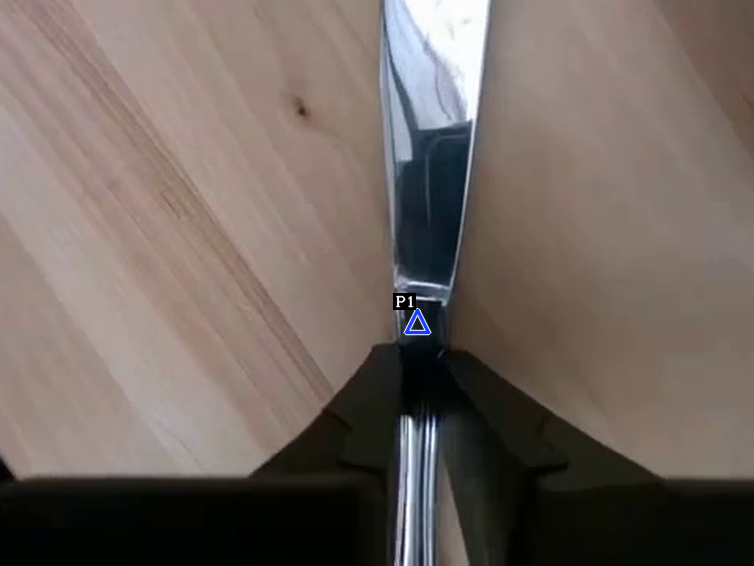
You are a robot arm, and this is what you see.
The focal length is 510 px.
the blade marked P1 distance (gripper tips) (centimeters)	3.0
